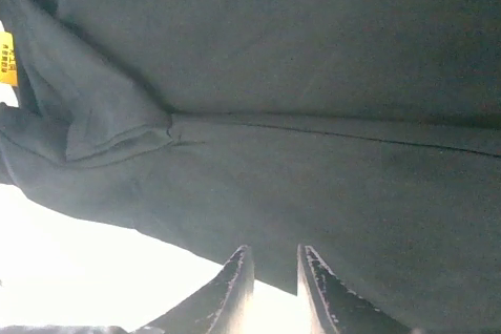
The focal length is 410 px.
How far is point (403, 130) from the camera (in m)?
0.179
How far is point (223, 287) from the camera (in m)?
0.101
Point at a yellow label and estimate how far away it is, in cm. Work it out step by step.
Position in the image: (3, 65)
Endpoints: (4, 32), (4, 82)
Apparent span = 82 - 32 = 50 px
Physical span ~ 4.3 cm
Depth = focal length * physical span / apparent span = 410 * 4.3 / 50 = 35.3 cm
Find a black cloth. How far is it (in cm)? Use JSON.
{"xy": [396, 110], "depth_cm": 18.1}
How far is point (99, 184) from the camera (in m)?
0.322
